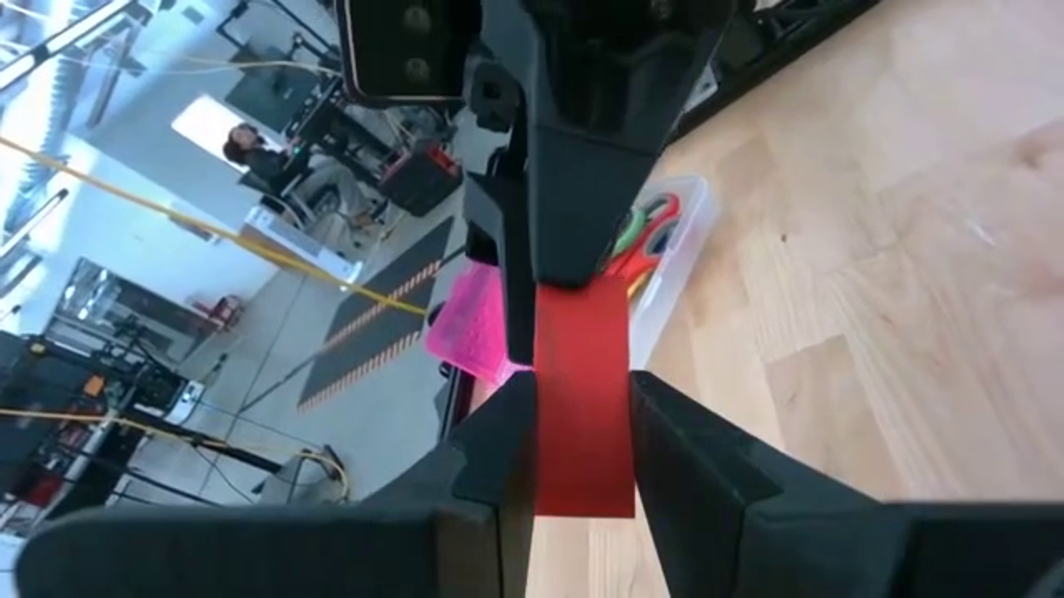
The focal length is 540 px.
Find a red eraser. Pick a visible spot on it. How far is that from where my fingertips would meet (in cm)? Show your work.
Where the fingertips would meet: pixel (586, 398), depth ≈ 11.0 cm
Red eraser: pixel (586, 470), depth ≈ 10.1 cm
Forward = object depth − fingertip depth = 10.1 − 11.0 = -0.9 cm
Right of the fingertips ≈ -0.1 cm
Down from the fingertips ≈ 1.2 cm
Total distance = √(forward² + right² + down²) = √((-0.9)² + (-0.1)² + 1.2²) = 1.5 cm
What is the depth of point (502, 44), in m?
0.134
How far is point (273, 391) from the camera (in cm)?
435.4
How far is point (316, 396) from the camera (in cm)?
356.0
